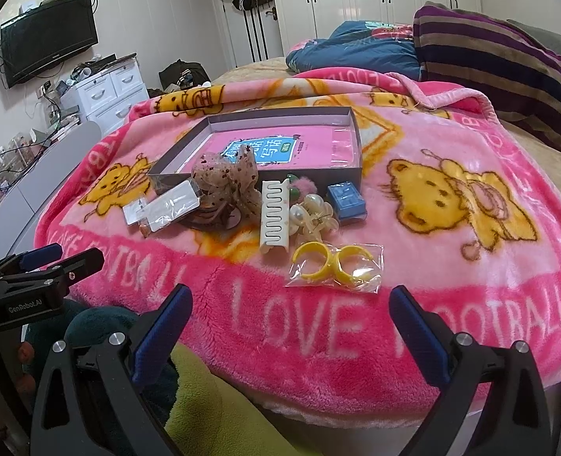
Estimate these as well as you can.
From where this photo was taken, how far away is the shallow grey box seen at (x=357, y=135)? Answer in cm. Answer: 32.3 cm
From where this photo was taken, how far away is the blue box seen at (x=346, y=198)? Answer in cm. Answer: 24.0 cm
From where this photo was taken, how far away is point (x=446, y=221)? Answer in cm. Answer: 21.9 cm
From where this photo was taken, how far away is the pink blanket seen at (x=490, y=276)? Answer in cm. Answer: 16.2 cm
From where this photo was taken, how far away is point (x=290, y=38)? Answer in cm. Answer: 204.8 cm
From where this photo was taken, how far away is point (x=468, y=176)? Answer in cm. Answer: 26.9 cm
